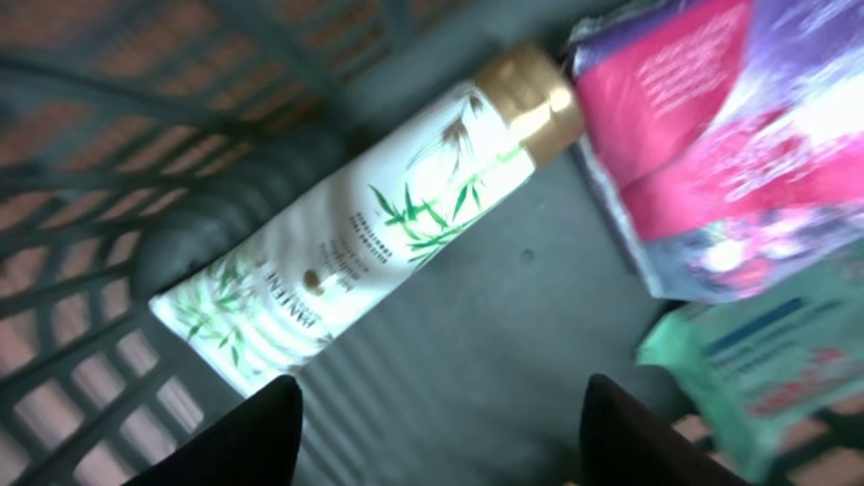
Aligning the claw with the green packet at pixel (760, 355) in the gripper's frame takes 5.8 inches right and 2.3 inches down.
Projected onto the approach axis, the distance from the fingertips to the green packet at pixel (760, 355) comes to 3.3 inches.
